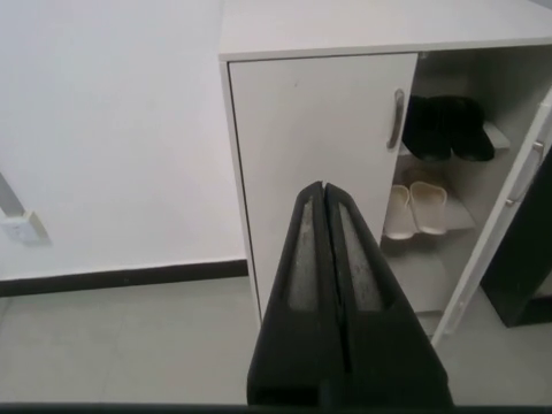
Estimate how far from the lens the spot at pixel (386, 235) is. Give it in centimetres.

76.8 centimetres

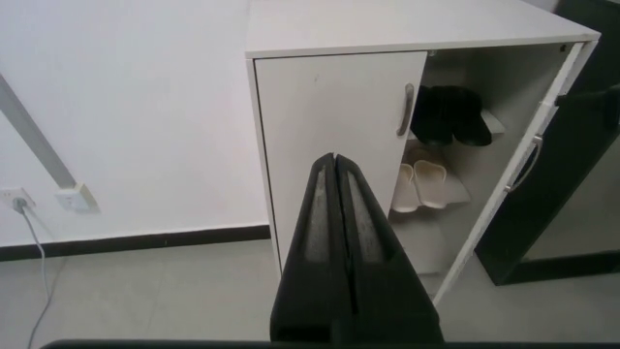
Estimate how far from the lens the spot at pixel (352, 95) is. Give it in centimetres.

47.6 centimetres

